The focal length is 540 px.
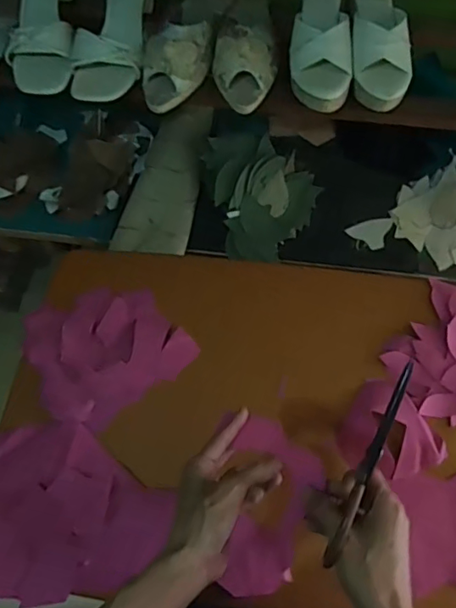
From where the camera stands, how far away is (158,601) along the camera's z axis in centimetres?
44.7

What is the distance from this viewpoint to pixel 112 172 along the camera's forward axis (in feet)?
3.146

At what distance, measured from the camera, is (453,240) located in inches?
35.13

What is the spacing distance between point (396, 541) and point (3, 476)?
1.623 ft

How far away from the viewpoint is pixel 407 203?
0.928 meters

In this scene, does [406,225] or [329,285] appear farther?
[406,225]

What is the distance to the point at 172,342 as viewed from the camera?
783 millimetres

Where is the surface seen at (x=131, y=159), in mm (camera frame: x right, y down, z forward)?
(-167, -256, 973)

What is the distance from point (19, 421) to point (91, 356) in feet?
0.409

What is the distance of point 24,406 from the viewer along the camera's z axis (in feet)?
2.495

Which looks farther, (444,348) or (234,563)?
(444,348)

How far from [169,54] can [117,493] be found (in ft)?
1.872

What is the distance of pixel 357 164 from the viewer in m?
0.950

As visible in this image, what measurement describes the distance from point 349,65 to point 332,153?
0.262m

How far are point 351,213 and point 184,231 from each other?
11.49 inches

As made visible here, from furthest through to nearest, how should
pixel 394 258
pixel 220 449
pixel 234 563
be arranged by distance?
pixel 394 258
pixel 234 563
pixel 220 449

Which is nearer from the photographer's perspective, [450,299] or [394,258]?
[450,299]

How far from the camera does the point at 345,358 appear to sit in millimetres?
759

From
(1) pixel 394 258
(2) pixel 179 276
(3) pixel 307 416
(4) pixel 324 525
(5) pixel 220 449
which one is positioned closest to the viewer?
(4) pixel 324 525

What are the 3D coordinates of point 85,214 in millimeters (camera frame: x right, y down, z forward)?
(-243, -156, 959)

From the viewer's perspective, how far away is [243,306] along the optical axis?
2.614ft

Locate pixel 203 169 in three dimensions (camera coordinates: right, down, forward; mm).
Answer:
(-38, -229, 921)

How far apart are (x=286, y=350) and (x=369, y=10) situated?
479mm
